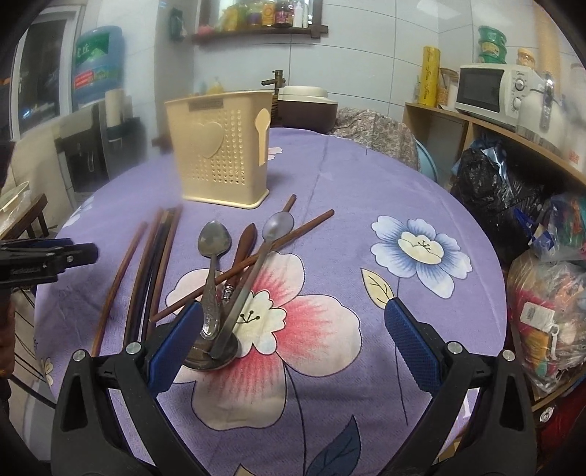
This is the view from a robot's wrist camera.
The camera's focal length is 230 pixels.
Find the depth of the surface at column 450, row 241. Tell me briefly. Maybe 25.8 centimeters.
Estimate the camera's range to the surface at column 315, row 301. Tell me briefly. The depth is 18.5 centimeters.
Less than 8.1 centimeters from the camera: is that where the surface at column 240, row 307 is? No
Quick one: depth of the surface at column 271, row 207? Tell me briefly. 30.8 centimeters or so.
